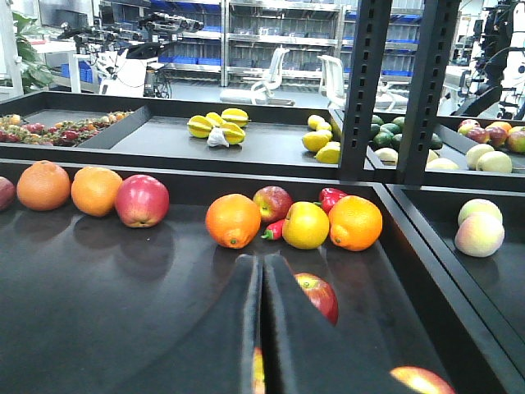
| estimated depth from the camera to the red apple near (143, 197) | 72.4 cm. |
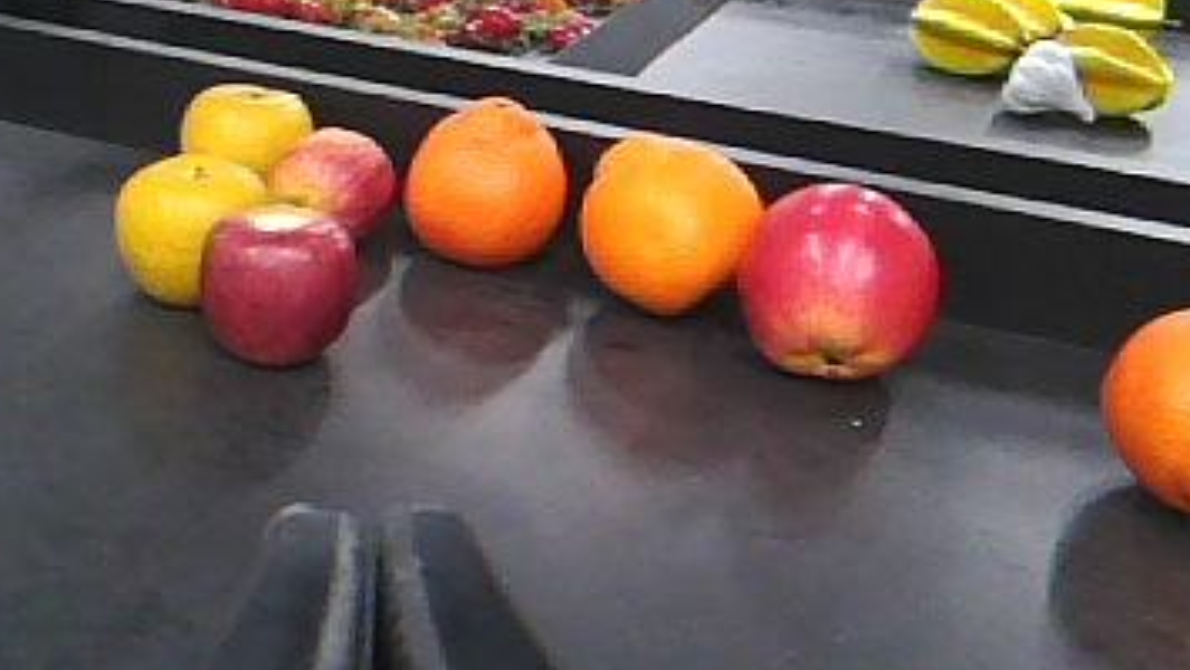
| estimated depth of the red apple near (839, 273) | 80.3 cm. |
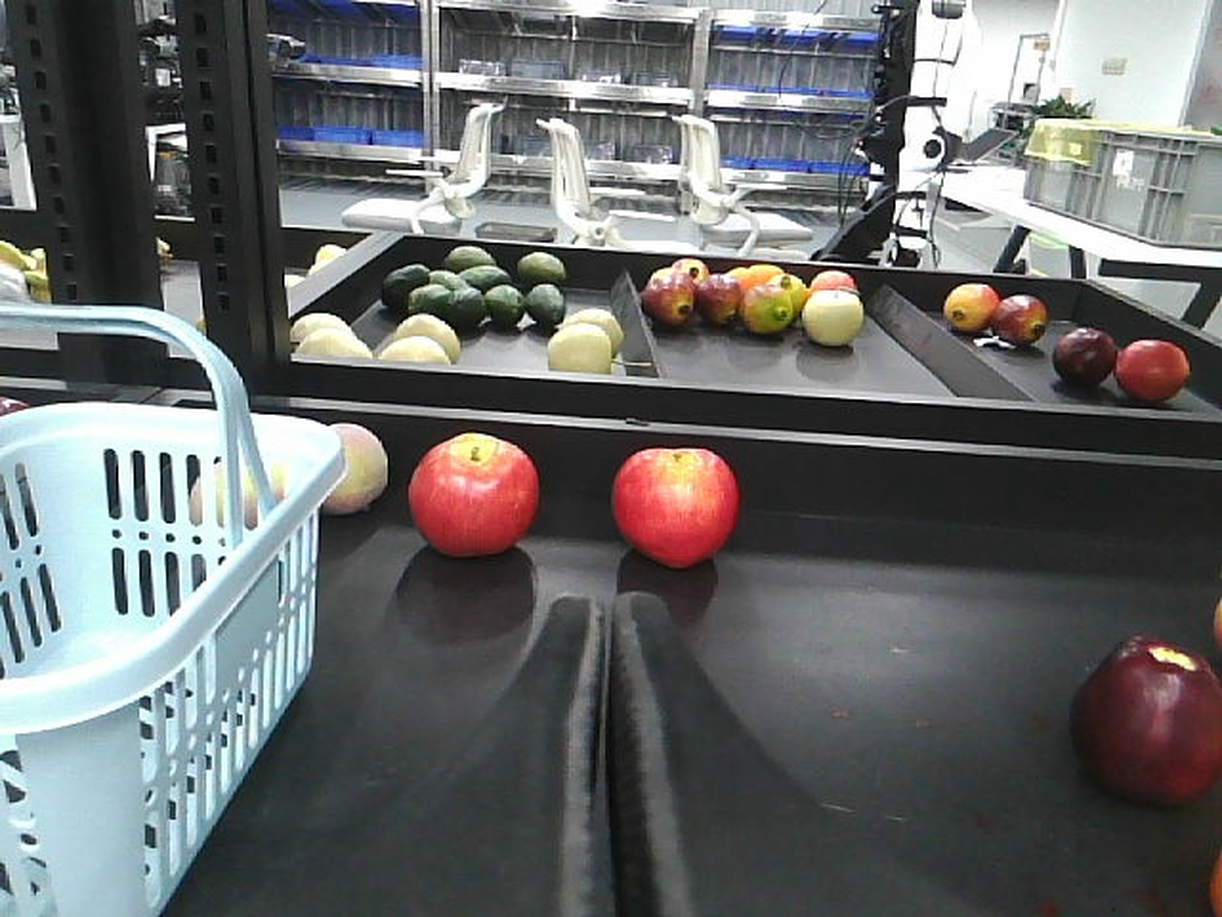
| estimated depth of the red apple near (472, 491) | 68.9 cm. |
